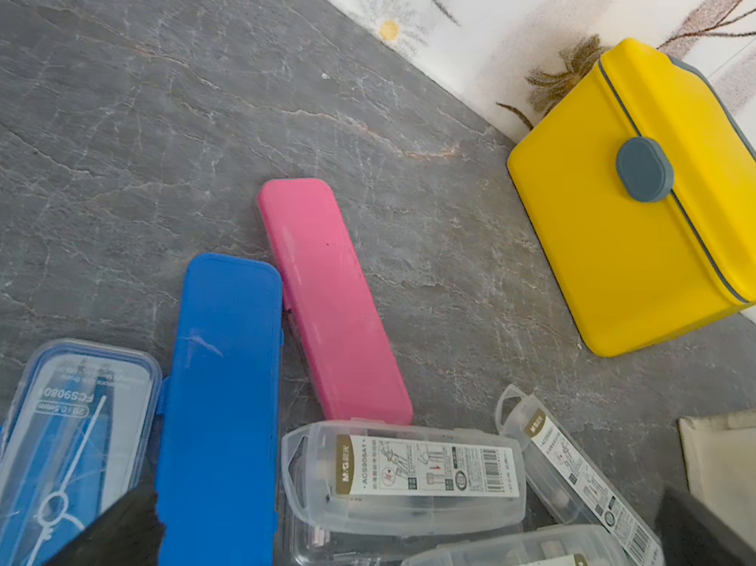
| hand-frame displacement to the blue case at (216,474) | 3.2 inches to the left, then 3.7 inches down, then 3.2 inches forward |
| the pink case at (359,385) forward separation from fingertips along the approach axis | 5.6 inches |
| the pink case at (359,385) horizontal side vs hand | left |
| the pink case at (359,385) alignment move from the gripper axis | 1.0 inches to the left, then 4.1 inches down |
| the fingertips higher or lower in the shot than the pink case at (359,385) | lower |
